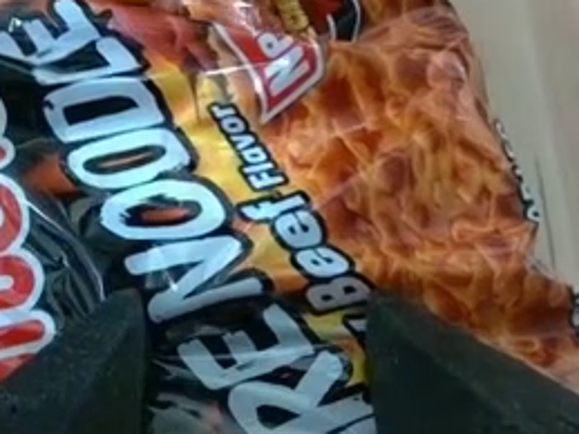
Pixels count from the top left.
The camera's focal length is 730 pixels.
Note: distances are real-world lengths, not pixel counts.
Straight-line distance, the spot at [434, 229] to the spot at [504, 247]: 1.1 cm.
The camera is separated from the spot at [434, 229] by 11.2 cm.
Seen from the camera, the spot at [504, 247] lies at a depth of 11.3 cm.
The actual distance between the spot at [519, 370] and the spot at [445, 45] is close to 6.0 cm.
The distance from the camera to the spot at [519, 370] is 8.4 cm.
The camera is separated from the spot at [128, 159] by 10.7 cm.
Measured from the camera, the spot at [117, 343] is 8.5 cm away.
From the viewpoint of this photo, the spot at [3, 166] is 10.3 cm away.
